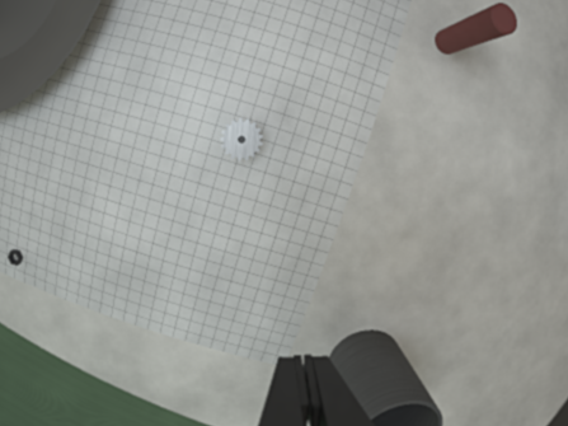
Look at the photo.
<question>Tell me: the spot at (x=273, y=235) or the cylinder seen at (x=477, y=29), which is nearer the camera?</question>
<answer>The cylinder seen at (x=477, y=29)</answer>
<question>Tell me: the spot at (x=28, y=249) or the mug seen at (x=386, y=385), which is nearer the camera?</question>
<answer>The mug seen at (x=386, y=385)</answer>
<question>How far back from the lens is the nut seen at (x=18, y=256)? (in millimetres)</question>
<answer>276mm</answer>
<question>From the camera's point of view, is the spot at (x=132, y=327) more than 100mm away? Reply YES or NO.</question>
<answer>YES</answer>
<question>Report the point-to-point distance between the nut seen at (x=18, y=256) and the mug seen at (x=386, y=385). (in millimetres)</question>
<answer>314mm</answer>
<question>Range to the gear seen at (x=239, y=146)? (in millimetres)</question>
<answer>266mm</answer>
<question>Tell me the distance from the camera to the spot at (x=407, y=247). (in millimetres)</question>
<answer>305mm</answer>
